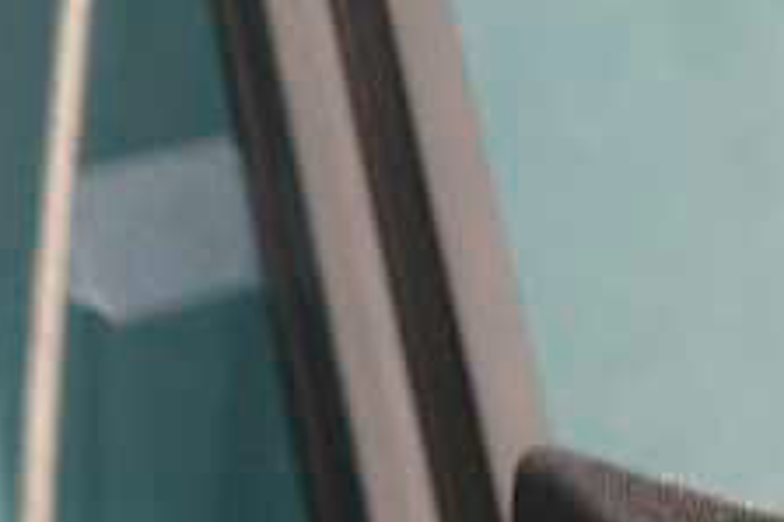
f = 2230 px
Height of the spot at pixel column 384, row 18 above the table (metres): 0.037
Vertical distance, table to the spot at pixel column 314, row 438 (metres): 0.029
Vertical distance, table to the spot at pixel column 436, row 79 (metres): 0.037
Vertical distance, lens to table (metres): 0.219
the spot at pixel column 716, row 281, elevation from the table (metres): 0.000
